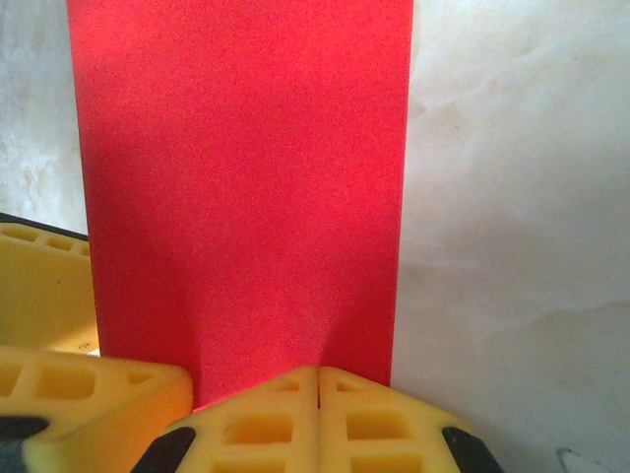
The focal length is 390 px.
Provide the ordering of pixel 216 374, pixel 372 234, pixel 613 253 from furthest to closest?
pixel 216 374 → pixel 372 234 → pixel 613 253

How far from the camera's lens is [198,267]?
0.107m

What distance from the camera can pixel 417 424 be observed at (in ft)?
0.213

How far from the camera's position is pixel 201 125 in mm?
98

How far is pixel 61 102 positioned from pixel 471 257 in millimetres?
207

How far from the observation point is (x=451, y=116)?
67mm

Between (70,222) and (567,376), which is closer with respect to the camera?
(567,376)

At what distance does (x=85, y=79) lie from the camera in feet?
0.361

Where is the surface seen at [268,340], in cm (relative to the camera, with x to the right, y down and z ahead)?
(-1.2, 2.6, 10.1)

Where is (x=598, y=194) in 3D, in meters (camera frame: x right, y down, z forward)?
(0.041, -0.007, 0.055)

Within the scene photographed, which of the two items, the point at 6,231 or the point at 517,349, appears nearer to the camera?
the point at 517,349

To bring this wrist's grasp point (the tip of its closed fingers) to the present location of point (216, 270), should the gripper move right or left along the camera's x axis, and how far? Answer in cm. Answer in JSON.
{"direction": "left", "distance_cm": 2.7}

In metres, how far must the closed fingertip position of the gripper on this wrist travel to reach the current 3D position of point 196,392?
0.043

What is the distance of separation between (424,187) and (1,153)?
32.8cm

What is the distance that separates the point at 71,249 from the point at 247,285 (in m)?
0.073

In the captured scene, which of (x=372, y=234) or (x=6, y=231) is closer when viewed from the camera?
(x=372, y=234)

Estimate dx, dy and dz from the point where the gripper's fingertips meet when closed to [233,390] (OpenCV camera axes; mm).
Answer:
(-24, 7, 16)

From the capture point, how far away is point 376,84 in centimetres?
7.5

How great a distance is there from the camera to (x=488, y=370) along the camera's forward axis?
0.068 meters

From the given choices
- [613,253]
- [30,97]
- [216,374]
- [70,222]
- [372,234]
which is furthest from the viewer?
[30,97]

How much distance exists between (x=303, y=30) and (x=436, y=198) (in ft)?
0.152

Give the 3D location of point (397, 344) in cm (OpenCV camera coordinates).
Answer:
(1.7, 2.1, 8.0)

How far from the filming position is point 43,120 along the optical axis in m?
0.209

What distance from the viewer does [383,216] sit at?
3.08 inches

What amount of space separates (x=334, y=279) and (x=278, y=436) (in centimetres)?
3.4

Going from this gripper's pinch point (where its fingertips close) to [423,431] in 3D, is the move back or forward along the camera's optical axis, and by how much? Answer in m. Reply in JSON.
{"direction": "back", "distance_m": 0.030}

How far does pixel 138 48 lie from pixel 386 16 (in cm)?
6.6
